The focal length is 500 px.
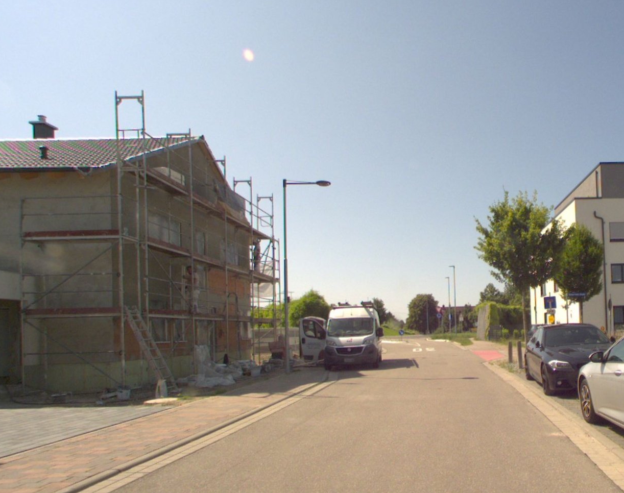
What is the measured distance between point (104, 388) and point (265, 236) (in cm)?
1129

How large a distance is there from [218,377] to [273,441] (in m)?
9.64

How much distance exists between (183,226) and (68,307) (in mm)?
5067

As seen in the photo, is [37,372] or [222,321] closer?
[37,372]

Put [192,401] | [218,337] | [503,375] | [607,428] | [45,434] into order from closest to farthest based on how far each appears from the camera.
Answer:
[607,428], [45,434], [192,401], [503,375], [218,337]

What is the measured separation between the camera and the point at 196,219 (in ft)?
69.8

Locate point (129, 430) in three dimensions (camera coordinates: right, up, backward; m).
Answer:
(-2.57, -2.75, -8.10)

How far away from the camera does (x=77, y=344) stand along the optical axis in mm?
15899

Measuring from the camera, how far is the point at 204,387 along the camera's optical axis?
1520 centimetres

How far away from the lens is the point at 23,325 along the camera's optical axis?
15503 millimetres

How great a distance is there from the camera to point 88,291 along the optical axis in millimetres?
14914

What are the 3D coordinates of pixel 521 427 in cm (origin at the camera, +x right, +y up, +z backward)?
(297, -254, -636)

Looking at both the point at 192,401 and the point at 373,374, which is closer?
the point at 192,401

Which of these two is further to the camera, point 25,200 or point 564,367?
point 25,200

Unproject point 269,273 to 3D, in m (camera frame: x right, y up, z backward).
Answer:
(-1.78, -1.42, -26.50)

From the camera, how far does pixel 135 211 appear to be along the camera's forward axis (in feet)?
51.6

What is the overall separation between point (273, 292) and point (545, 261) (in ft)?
45.6

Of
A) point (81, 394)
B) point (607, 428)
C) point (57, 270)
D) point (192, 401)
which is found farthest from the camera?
point (57, 270)

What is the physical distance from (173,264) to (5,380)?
560cm

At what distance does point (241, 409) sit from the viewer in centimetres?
955

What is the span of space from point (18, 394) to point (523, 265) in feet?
48.6

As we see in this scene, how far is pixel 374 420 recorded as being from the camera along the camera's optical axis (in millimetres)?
7888

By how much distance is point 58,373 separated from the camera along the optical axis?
52.3 feet
